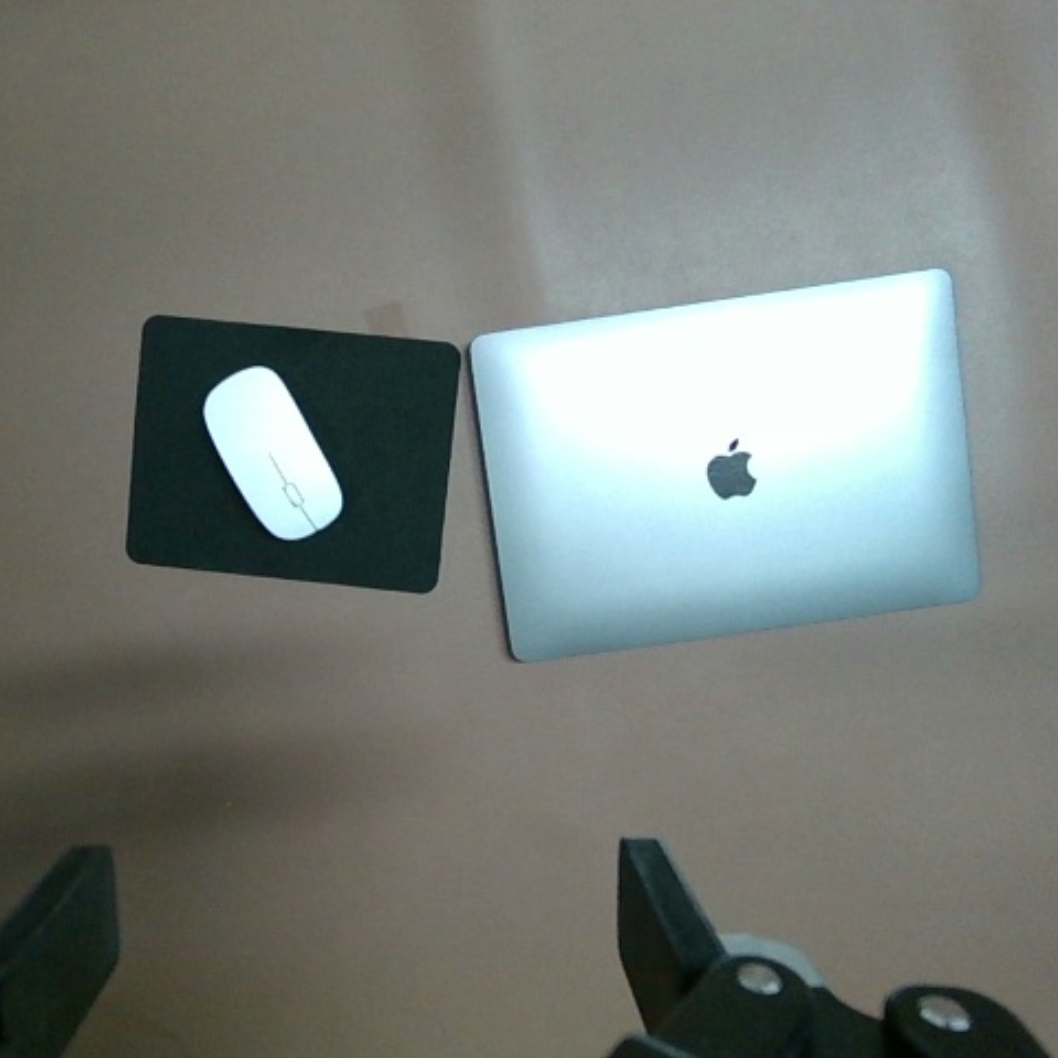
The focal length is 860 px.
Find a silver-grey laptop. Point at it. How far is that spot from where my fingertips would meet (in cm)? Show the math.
Where the fingertips would meet: at (372, 861), depth: about 16.4 cm
Silver-grey laptop: at (739, 463), depth: about 54.1 cm
Forward = object depth - fingertip depth = 54.1 - 16.4 = 37.7 cm
Right of the fingertips: about 20.9 cm
Down from the fingertips: about -11.0 cm
Straight-line distance = sqrt(forward^2 + right^2 + down^2) = sqrt(37.7^2 + 20.9^2 + (-11.0)^2) = 44.5 cm
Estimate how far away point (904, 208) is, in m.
0.530
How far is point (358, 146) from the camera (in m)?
0.538
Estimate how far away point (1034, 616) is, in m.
0.548
